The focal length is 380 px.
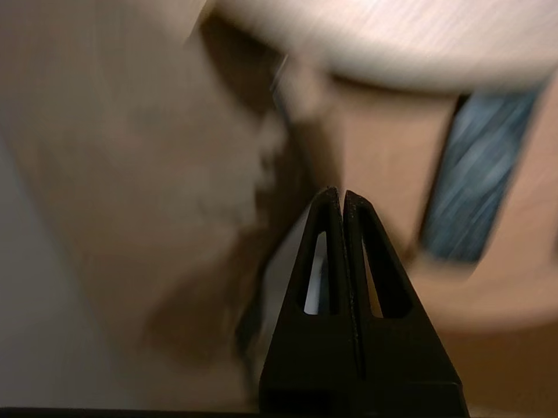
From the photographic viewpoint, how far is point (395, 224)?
0.846 feet

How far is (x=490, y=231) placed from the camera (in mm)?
257

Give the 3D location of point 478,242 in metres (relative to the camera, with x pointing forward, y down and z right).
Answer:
(0.258, 0.024, 0.142)

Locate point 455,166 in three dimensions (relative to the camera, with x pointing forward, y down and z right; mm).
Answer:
(245, -29, 118)

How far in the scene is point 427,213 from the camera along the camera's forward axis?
0.262m

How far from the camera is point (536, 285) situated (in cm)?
27.2

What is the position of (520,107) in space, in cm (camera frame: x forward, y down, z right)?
(22.4, -6.4, 15.1)

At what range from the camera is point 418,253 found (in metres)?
0.265

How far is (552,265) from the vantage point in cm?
26.8

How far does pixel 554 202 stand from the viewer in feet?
0.817

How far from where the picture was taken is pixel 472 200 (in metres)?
0.248

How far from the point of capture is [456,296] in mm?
271
